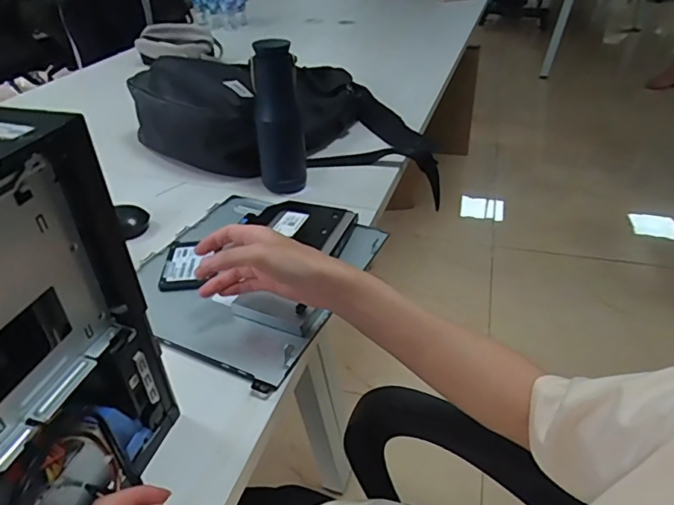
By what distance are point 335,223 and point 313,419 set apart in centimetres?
49.9

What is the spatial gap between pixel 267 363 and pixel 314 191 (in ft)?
1.277

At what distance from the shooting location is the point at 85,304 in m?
0.368

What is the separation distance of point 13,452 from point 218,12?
75.46 inches

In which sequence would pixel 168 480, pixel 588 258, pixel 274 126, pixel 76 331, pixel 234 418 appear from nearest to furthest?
pixel 76 331, pixel 168 480, pixel 234 418, pixel 274 126, pixel 588 258

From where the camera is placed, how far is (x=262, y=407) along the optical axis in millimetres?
479

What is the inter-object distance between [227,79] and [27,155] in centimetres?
64.9

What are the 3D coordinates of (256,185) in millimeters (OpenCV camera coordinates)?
(-131, -108, 818)

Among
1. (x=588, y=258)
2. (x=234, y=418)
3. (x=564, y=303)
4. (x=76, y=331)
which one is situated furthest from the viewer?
(x=588, y=258)

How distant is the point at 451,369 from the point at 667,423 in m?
0.185

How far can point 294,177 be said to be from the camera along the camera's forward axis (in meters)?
0.791

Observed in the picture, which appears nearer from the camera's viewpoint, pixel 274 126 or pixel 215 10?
pixel 274 126

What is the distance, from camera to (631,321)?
160.1 cm

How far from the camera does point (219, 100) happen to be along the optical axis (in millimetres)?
844

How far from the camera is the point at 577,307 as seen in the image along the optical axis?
1610 mm

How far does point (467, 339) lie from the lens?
0.480 m

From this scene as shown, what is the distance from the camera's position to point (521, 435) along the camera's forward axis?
0.481 metres

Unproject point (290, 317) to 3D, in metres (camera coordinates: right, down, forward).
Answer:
(-0.052, 0.073, 0.564)

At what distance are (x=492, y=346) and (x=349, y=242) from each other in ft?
0.990

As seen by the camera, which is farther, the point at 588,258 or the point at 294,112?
the point at 588,258

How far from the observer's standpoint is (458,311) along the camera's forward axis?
1.850 meters

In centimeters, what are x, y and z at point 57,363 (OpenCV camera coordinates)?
(-19.6, 7.7, 35.4)

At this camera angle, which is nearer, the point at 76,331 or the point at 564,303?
the point at 76,331
